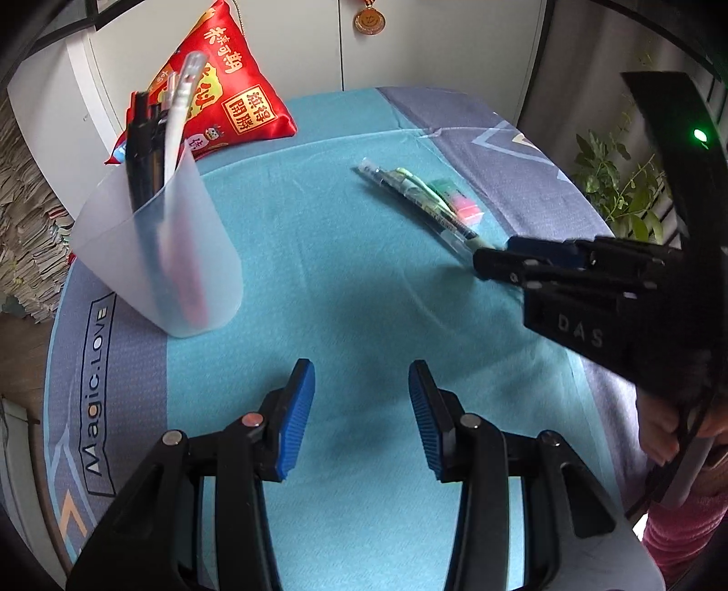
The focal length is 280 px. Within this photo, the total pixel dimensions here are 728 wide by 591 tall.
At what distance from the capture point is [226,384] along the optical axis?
134 mm

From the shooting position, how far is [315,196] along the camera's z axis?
8.16 inches

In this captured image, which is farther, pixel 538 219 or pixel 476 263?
pixel 538 219

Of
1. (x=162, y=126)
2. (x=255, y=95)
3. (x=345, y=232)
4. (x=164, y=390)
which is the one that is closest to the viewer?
(x=162, y=126)

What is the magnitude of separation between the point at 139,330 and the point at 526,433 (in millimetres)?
252

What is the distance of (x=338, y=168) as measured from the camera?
225 mm

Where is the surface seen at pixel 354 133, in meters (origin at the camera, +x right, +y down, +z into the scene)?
(-0.011, -0.172, 0.257)

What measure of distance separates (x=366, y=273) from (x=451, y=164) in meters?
0.148

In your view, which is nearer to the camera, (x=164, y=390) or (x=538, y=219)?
(x=164, y=390)

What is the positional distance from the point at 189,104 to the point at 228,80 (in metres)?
0.200

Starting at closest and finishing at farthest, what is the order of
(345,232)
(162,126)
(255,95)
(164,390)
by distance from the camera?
1. (162,126)
2. (164,390)
3. (345,232)
4. (255,95)

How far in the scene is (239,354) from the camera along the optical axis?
144 mm

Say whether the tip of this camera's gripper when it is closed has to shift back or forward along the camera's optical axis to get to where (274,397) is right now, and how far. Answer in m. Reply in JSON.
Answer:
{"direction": "back", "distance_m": 0.034}

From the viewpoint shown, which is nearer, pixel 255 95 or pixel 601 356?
pixel 601 356

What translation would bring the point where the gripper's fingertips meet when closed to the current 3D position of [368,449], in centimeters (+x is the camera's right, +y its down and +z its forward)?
(0.2, 3.8, -1.1)

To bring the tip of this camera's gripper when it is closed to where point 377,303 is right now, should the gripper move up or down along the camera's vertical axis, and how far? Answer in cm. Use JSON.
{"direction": "up", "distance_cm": 3.1}

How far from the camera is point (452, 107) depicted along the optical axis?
30.6 centimetres

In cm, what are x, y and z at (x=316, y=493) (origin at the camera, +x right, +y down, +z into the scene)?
(-2.3, 9.3, 10.8)

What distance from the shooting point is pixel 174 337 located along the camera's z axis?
14.6 cm

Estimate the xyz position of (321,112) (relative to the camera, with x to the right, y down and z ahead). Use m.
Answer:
(-0.056, -0.231, 0.292)

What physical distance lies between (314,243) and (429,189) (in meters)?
0.091

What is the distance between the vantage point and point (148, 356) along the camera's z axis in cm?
13.9

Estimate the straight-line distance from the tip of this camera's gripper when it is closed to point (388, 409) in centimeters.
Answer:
2.4

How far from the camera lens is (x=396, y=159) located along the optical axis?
23.2 cm

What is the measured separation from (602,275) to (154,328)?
251mm

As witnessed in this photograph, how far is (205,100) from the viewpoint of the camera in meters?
0.184

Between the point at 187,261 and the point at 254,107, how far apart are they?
0.207 m
